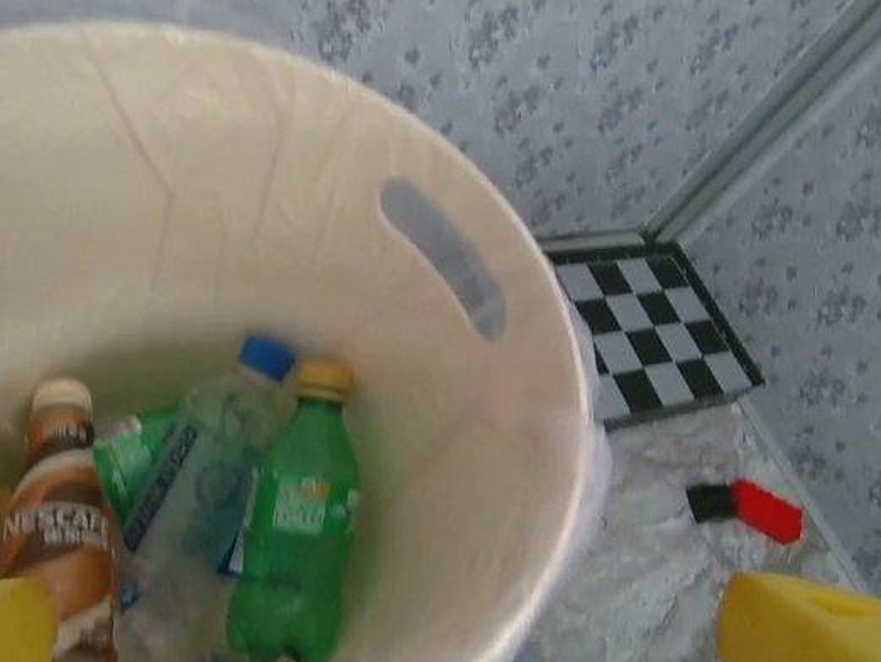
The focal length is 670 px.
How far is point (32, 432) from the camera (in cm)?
37.0
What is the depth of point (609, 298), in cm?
64.3
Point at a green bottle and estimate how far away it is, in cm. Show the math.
Pixel: (288, 593)
Edges: (276, 659), (335, 362)
Apparent size = √((335 − 276)² + (659 − 362)²) = 303 px
True size ≈ 16.7 cm
Depth = focal length × true size / apparent size = 670 × 16.7 / 303 = 36.9 cm
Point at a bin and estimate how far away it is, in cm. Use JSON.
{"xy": [92, 202], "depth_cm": 31.0}
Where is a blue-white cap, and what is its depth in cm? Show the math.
Pixel: (269, 356)
Edges: (244, 345), (290, 368)
Apparent size = √((290 − 244)² + (368 − 345)²) = 51 px
True size ≈ 3.1 cm
Depth = focal length × true size / apparent size = 670 × 3.1 / 51 = 40.7 cm
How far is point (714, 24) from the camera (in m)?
0.54
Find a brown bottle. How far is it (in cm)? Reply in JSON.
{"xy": [58, 537], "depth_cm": 32.5}
